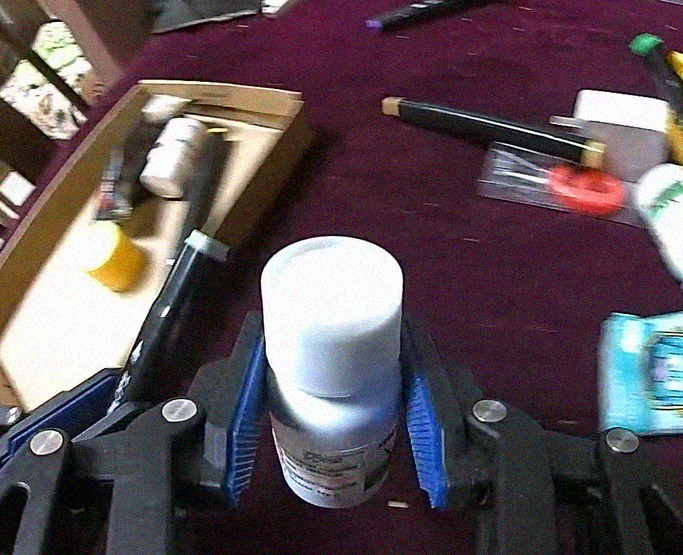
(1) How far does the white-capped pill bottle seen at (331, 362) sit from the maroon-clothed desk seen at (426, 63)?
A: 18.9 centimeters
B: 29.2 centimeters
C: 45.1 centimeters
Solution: B
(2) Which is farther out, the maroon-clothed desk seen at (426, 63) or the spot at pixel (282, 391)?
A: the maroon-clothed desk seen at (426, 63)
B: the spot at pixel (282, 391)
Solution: A
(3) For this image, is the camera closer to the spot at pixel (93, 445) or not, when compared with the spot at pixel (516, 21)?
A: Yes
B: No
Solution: A
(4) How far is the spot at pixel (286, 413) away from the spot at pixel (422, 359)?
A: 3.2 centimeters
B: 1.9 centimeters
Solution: A
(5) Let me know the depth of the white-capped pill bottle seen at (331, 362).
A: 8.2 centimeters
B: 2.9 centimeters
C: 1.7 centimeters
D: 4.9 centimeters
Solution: A
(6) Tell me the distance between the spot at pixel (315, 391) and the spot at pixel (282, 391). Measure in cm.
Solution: 1.0 centimeters
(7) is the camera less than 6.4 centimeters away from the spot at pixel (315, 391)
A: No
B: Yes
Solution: A
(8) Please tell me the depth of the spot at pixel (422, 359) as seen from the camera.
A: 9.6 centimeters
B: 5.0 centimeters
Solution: A
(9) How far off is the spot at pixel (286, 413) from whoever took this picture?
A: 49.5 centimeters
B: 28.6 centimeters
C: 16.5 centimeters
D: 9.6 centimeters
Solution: D
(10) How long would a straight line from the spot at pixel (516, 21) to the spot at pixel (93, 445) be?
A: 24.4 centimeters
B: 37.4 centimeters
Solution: B
